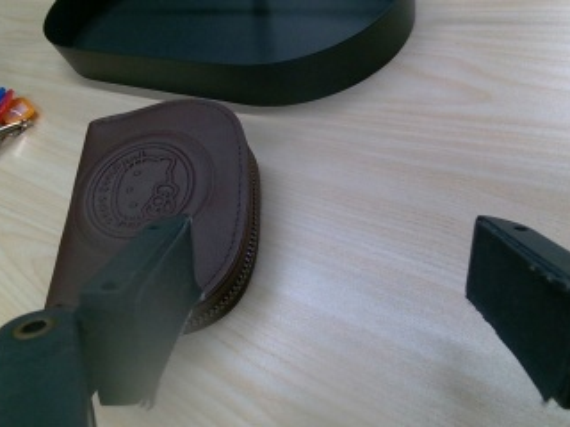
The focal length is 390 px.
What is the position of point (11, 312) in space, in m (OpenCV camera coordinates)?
(-0.136, 0.049, 0.194)

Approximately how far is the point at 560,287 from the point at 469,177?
0.365ft

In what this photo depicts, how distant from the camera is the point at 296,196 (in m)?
0.187

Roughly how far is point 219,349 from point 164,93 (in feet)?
0.593

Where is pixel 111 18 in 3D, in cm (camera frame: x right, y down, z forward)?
(-15.5, -17.4, 34.7)

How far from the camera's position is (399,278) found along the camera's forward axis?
0.499 feet

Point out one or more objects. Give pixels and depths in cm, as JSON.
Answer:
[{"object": "brown embossed leather pouch", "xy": [152, 196], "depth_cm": 16.6}, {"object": "black oval tray", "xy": [232, 75], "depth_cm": 21.6}]

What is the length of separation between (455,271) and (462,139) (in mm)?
68

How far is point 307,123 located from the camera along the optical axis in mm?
211

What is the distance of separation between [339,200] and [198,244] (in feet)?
0.222

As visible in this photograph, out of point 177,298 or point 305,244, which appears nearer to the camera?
point 177,298

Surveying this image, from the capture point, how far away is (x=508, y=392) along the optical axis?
122 mm

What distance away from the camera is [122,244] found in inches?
6.19

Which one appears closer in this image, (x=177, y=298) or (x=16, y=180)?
(x=177, y=298)

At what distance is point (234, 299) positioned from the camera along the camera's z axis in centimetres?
15.9

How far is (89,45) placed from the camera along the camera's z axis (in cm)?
33.1

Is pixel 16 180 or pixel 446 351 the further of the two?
pixel 16 180

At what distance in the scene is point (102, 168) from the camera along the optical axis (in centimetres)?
17.9
